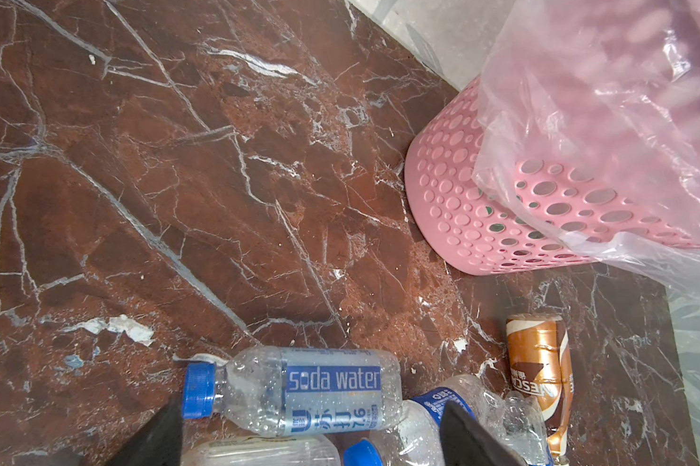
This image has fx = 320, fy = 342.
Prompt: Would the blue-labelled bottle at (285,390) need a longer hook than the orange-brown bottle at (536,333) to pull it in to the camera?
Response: No.

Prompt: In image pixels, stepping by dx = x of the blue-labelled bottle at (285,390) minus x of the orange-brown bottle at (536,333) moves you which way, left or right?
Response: Left.

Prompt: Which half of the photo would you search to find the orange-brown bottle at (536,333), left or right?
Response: Right.

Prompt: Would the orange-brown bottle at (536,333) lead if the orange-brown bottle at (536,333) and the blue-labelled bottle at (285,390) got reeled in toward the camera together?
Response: No.

